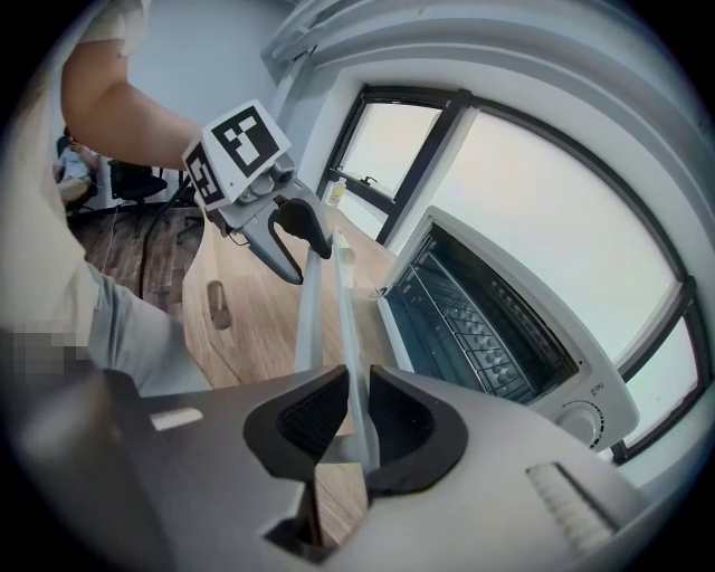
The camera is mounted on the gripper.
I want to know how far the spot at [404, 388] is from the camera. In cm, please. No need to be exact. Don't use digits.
seven centimetres
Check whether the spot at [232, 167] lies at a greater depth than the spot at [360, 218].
no
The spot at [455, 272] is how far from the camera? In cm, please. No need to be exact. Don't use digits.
twenty-eight centimetres
